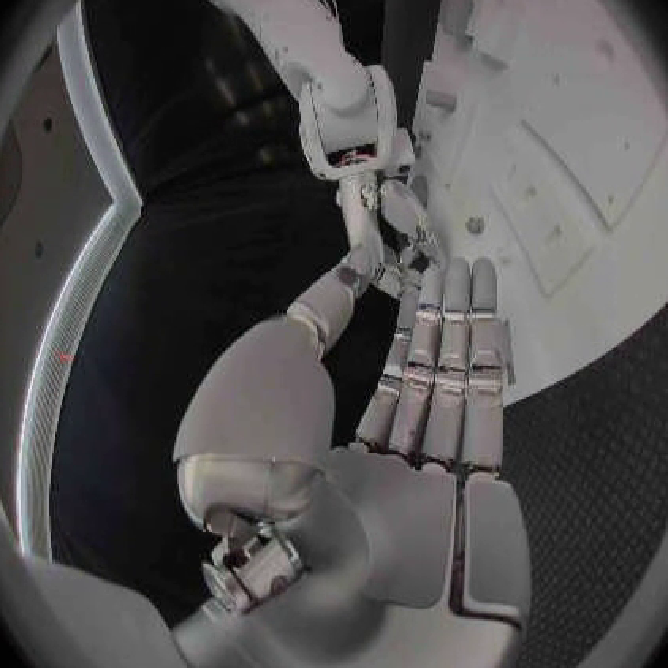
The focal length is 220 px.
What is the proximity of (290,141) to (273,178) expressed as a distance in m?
0.237

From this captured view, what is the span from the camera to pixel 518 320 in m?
0.156

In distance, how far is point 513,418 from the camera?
16.5cm

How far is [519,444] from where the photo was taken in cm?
15.4

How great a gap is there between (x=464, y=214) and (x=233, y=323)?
32.47 inches

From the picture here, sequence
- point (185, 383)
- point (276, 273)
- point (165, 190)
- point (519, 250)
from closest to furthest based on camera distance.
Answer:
point (519, 250) < point (185, 383) < point (276, 273) < point (165, 190)

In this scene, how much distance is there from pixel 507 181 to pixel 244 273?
99.3 cm

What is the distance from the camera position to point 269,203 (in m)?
1.180

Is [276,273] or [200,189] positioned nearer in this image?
[276,273]

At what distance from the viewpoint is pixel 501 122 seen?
0.416ft

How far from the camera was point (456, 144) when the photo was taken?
19.6 cm

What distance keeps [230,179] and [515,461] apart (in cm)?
186.3

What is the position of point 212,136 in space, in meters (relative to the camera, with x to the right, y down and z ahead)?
(-0.838, -1.062, 1.094)

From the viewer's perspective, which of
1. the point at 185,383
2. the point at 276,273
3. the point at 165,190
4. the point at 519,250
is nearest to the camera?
the point at 519,250

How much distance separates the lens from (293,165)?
1356mm

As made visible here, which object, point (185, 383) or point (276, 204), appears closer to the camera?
point (185, 383)

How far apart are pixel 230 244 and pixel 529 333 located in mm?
1213

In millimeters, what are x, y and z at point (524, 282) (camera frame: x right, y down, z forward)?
(168, -35, 143)

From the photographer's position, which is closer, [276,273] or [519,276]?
[519,276]

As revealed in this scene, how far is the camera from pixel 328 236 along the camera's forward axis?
1.017 m

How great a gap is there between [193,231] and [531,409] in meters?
1.547

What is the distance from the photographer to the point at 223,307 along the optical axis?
33.69 inches

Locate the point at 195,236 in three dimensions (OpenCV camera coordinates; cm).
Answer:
(-84.2, -46.3, 110.0)
